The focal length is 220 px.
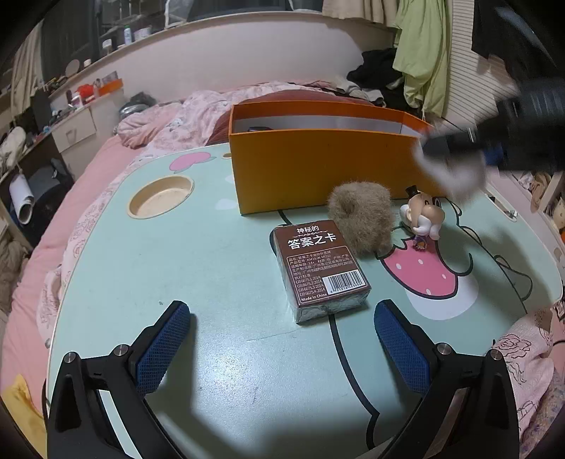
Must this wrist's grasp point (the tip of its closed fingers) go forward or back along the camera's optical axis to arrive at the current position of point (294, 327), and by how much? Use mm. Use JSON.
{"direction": "back", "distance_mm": 22}

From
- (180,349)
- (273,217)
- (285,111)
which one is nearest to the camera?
(180,349)

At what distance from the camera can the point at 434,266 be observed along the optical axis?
0.443 ft

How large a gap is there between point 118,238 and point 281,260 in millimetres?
153

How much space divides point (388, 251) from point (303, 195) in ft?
0.258

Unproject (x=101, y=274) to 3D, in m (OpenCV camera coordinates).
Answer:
(-0.144, 0.028, 0.127)

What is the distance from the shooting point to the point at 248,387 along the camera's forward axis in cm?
8.5

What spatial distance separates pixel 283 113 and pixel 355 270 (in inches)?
8.10

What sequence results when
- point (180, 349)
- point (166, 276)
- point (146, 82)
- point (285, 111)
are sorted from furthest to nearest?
point (146, 82), point (285, 111), point (166, 276), point (180, 349)

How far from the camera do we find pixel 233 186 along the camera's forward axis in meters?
0.206

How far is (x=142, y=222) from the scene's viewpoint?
17.1 cm

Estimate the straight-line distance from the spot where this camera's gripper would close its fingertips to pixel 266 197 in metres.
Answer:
0.077

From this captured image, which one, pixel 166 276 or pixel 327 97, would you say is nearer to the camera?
pixel 166 276

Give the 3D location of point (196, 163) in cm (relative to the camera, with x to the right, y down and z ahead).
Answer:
(-10.9, -9.7, 24.9)

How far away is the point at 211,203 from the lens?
18.6cm

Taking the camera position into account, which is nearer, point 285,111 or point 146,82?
point 285,111

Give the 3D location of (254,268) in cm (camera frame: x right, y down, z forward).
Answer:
(-1.8, 1.9, 13.7)

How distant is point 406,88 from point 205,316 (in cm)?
127.7

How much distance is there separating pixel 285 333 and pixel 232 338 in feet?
0.091

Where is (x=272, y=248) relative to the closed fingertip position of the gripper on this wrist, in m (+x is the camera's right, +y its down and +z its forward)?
(-0.007, -0.029, 0.018)

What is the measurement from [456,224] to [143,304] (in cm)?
27.9

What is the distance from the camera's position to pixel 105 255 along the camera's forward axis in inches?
5.58

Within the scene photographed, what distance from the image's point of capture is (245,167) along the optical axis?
14.5 cm

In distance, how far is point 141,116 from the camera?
2.513 feet

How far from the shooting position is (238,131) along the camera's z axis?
9.10 inches

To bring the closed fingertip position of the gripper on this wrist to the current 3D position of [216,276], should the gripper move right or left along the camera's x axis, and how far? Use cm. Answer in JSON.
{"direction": "left", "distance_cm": 4.2}

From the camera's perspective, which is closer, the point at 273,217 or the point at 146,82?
the point at 273,217
